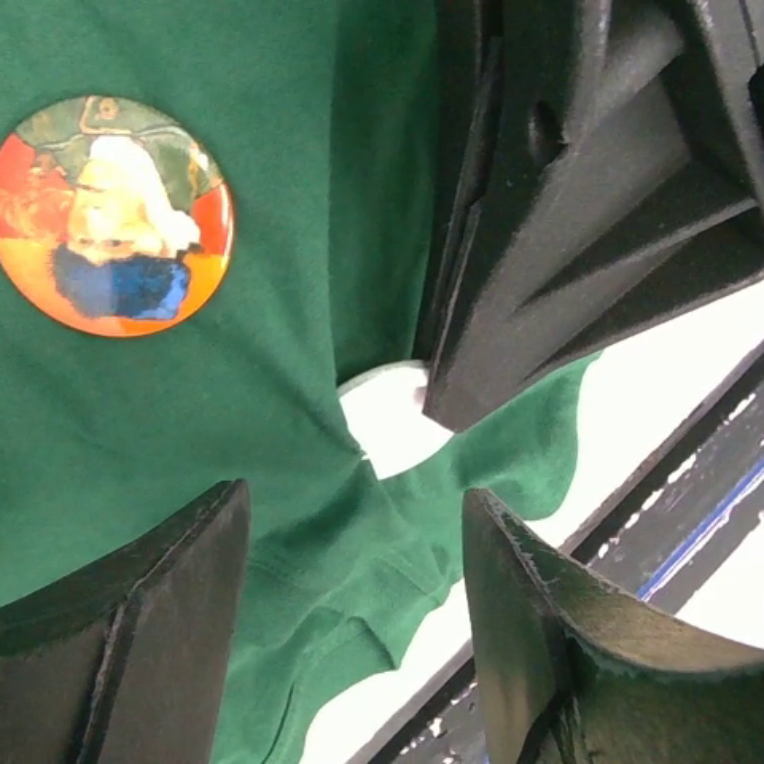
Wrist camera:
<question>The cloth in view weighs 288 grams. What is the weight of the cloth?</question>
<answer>The cloth weighs 288 grams.</answer>
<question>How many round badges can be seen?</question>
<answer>There is one round badge.</answer>
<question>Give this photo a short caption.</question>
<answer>Portrait badge on green cloth beneath a black gripper</answer>
<question>Relative to the hand, does the round brooch seen at (112, 215) fall on the left or right?</question>
<answer>left</answer>
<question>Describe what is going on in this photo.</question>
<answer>A piece of green fabric lies on a white surface, with a shiny round badge on it showing a painted portrait upside down. Black gripper parts reach in from the top right and the bottom corners. A dark strip with worn white patches and a blue line runs along the lower right.</answer>
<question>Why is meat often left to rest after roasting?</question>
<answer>Resting helps the meat hold on to its juices when it is cut.</answer>
